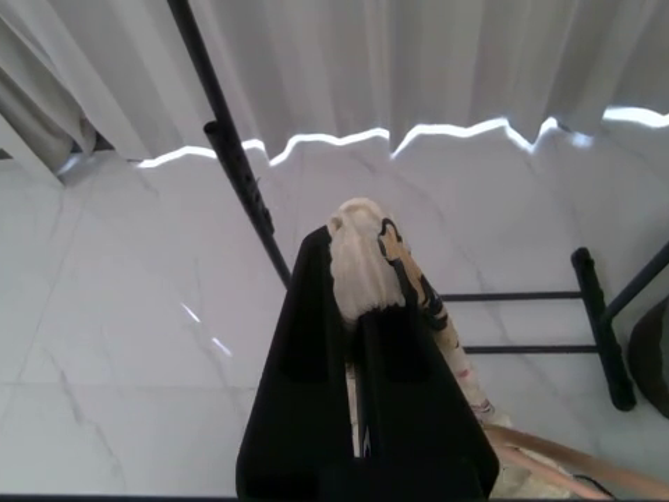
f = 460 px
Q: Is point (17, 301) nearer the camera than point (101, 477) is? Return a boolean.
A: False
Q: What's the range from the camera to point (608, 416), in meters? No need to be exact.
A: 1.0 m
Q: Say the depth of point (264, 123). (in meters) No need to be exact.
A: 1.5 m
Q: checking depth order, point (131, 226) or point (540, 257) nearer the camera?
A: Point (540, 257)
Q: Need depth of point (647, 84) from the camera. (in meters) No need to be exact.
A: 1.3 m
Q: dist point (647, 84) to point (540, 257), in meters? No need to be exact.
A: 0.6 m
